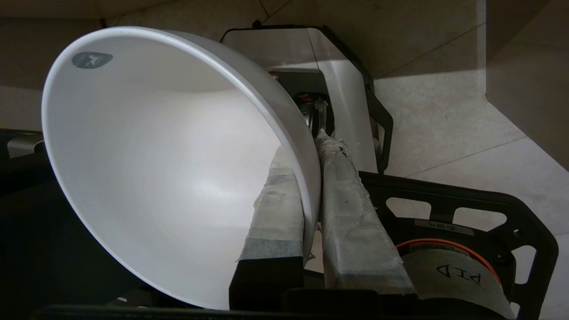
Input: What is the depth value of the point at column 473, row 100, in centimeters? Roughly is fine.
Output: Maybe 77 centimeters.
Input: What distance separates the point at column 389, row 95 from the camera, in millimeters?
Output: 844 millimeters from the camera.
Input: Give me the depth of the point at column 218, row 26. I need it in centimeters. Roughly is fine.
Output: Roughly 94 centimeters from the viewpoint.
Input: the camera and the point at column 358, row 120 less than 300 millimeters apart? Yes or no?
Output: No.
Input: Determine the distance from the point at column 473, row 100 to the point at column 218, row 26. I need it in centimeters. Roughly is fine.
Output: Just about 81 centimeters.
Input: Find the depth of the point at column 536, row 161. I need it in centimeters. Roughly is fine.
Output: The point at column 536, row 161 sits about 78 centimeters away.
